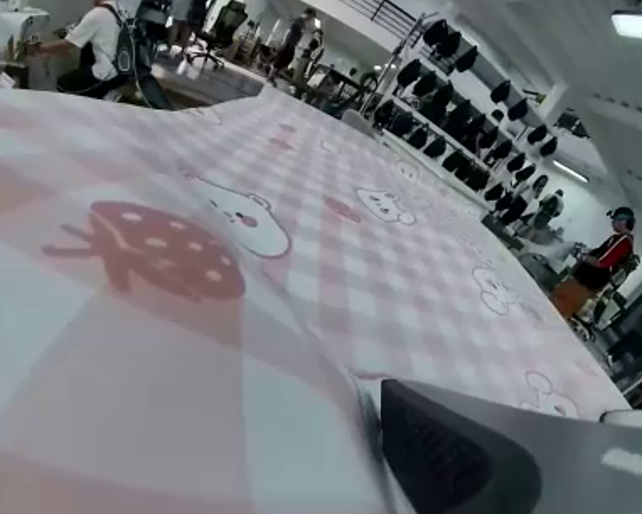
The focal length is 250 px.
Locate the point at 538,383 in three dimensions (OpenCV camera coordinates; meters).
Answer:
(0.197, 0.120, 0.169)

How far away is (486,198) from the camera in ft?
8.26

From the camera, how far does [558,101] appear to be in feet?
6.82

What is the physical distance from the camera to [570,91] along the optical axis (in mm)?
1958

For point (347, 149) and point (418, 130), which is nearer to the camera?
point (347, 149)

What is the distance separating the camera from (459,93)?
1.83 metres

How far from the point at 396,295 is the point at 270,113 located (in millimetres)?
425

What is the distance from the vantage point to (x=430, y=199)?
533 mm

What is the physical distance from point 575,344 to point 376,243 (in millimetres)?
409

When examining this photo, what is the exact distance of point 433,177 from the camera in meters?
0.66

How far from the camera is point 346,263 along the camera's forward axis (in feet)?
0.64

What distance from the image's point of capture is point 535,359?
7.77 inches

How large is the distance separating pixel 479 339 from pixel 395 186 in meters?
0.34

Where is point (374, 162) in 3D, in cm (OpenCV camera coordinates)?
(11.6, -21.2, 54.0)

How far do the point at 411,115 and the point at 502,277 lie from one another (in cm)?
212.5

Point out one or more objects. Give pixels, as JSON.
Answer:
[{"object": "tablecloth", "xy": [162, 342]}]

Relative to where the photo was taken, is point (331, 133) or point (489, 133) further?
point (489, 133)

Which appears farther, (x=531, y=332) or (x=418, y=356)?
(x=531, y=332)
